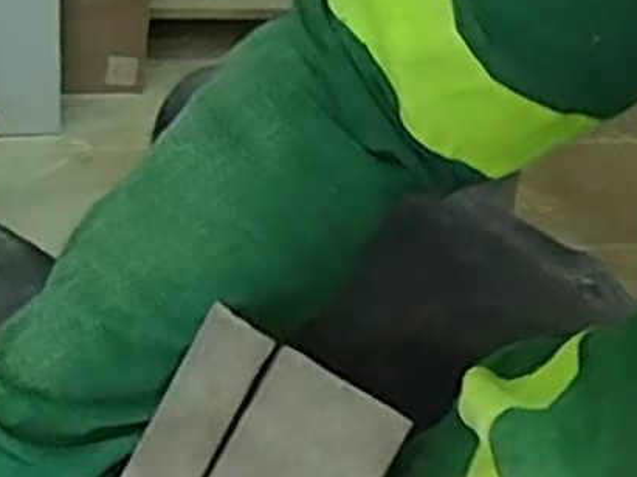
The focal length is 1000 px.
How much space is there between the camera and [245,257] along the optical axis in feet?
1.254

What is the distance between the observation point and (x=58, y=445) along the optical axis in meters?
0.360

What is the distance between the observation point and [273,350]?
37.4 centimetres

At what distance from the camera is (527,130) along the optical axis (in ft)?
1.241

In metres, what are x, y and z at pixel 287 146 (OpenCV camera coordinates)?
(-0.012, -0.035, 0.380)

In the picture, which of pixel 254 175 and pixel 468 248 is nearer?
pixel 254 175

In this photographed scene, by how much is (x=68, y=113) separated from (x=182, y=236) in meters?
1.048

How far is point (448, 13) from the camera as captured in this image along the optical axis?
35.6 centimetres

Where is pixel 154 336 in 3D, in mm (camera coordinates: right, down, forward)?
(-62, 37, 373)

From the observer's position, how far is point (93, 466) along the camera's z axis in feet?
1.206

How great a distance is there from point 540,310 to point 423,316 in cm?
7.4

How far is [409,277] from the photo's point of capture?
0.574 metres

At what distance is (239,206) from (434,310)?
8.81 inches

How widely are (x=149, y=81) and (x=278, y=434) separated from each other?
45.53 inches

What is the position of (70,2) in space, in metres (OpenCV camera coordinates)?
(-0.329, -0.315, 1.306)

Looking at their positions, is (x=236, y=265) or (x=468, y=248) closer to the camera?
(x=236, y=265)

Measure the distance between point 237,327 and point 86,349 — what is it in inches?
2.29

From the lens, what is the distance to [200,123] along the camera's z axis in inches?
15.24

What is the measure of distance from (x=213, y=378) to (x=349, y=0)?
5.92 inches

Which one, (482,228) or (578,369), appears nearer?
(578,369)

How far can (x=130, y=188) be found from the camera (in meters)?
0.378
